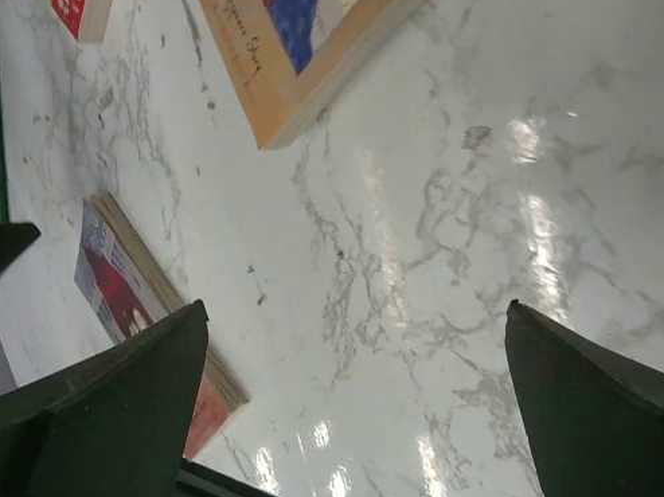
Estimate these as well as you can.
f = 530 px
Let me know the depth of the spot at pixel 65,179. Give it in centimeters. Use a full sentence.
The z-distance from the camera to the spot at pixel 65,179 is 45.8 centimeters.
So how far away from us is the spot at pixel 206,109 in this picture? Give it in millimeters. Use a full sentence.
The spot at pixel 206,109 lies at roughly 306 millimeters from the camera.
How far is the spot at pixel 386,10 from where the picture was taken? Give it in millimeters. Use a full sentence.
The estimated depth of the spot at pixel 386,10 from the camera is 187 millimeters.
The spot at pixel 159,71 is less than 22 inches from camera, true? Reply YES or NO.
YES
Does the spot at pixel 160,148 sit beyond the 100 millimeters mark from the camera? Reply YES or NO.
YES
